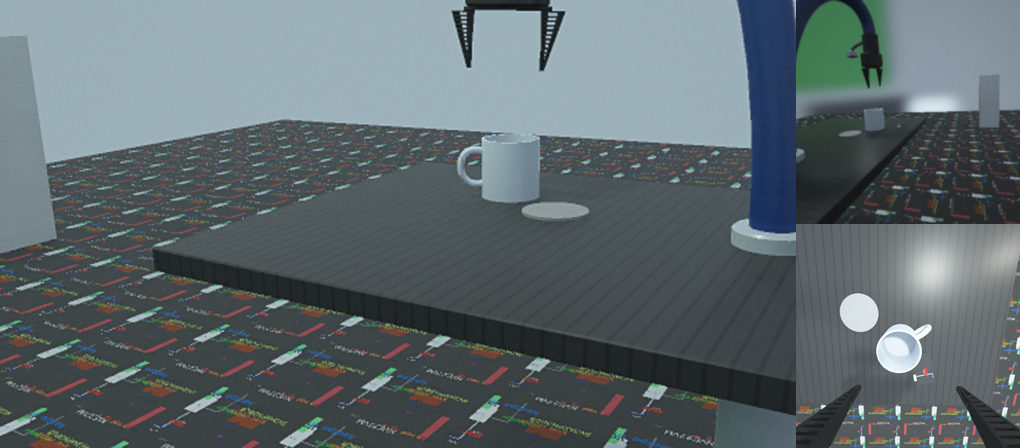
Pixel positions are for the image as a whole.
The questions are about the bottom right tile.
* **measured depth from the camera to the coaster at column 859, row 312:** 31 cm
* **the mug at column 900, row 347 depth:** 33 cm
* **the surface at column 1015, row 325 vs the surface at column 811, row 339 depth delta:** 68 cm
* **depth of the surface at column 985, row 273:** 30 cm
